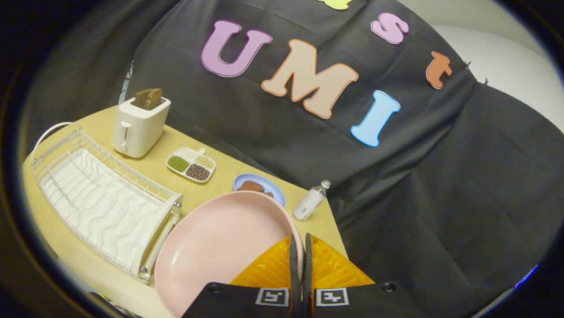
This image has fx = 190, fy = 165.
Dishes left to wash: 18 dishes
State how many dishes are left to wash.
There are 18 dishes left to wash.
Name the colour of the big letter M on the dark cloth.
Peach with a brown edge
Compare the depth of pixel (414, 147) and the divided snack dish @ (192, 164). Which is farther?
Pixel (414, 147).
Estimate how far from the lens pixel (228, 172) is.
Approx. 28.0 in.
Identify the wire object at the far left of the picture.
A white dish rack
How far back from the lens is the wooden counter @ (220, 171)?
Approx. 27.5 in.
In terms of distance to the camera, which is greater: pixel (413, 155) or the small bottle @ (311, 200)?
Pixel (413, 155).
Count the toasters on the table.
One
